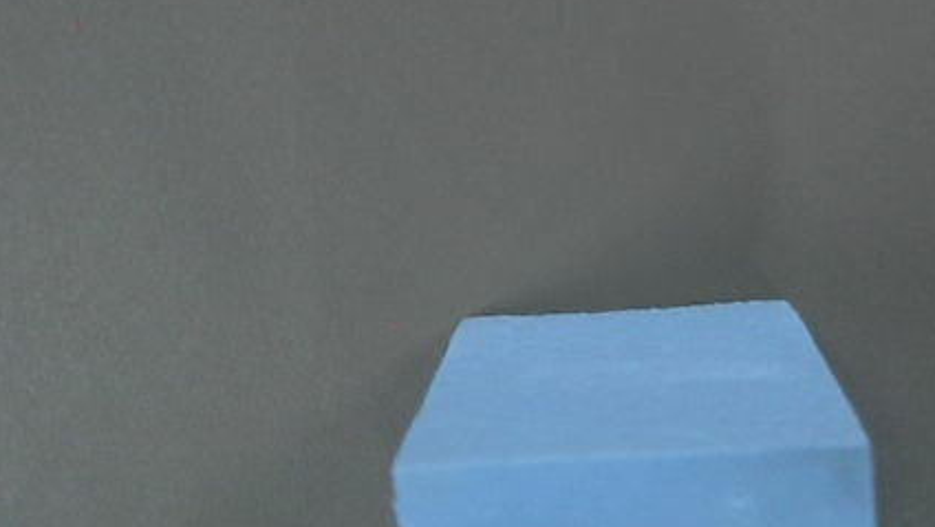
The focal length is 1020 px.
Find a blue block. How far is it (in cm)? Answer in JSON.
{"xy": [627, 481], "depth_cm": 11.7}
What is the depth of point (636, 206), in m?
0.18
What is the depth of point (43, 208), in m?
0.18
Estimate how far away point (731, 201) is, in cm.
18.0
